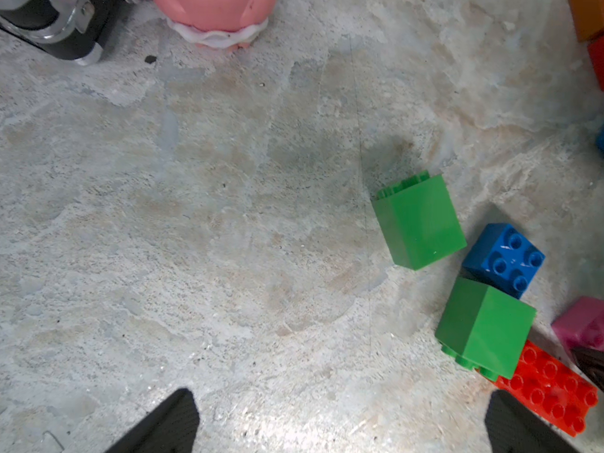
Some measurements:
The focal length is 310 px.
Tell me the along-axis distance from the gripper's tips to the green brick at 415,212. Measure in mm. 82 millimeters
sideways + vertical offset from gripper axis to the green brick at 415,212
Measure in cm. right 3.8 centimeters / up 2.0 centimeters
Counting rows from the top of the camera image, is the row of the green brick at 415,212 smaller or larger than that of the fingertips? smaller
